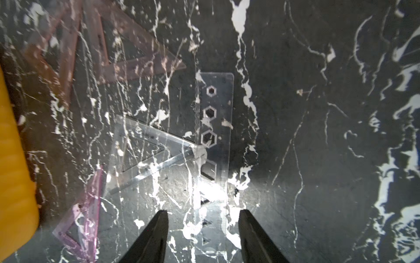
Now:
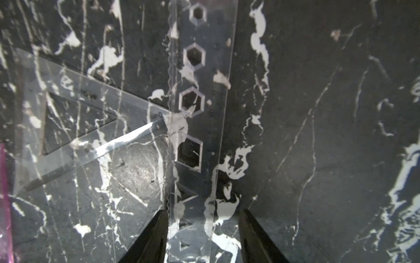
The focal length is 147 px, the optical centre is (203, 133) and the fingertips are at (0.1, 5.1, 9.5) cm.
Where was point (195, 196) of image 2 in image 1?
[213, 202]
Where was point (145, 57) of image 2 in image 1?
[181, 114]
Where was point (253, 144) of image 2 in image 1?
[252, 165]
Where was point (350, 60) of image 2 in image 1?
[314, 106]
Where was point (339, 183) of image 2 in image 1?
[325, 195]
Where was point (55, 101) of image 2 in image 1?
[131, 140]
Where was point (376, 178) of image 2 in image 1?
[358, 192]
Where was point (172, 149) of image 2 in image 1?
[197, 168]
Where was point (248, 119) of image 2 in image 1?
[247, 148]
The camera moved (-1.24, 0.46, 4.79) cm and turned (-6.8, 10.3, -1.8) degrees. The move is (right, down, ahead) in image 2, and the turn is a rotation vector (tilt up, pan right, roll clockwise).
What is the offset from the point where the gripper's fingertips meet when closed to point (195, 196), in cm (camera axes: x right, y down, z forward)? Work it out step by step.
In image 1: (213, 202)
Lens distortion: small, but non-square pixels can throw off triangulation
Depth ≈ 10.0 cm
Right of the camera ≈ -0.6 cm
Down from the camera ≈ 4.0 cm
From the fingertips = (right, down, depth) - fingertips = (-0.6, 4.0, 10.0) - (0.1, 5.1, 9.5) = (-0.7, -1.1, 0.5) cm
Would the fingertips close on that exact spot? maybe
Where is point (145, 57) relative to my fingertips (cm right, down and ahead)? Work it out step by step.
In image 1: (181, 114)
Lens distortion: small
Without the rotation = (181, 114) rotated by (6.8, -10.3, 1.8) degrees = (153, 93)
Disparity in y = 93 - 57 = 36 px
Pixels from centre = 93 - 133 = -40 px
Depth = (focal length * move down - pixels from centre * move ahead) / disparity = (147 * 0.46 - (-40) * 4.79) / 36 = (67.62 - (-191.6)) / 36 = 259.22 / 36 = 7.2 cm
Right of the camera ≈ -2.9 cm
Down from the camera ≈ -3.4 cm
From the fingertips = (right, down, depth) - fingertips = (-2.9, -3.4, 7.2) - (0.1, 5.1, 9.5) = (-3.0, -8.5, -2.3) cm
Would the fingertips close on that exact spot? no
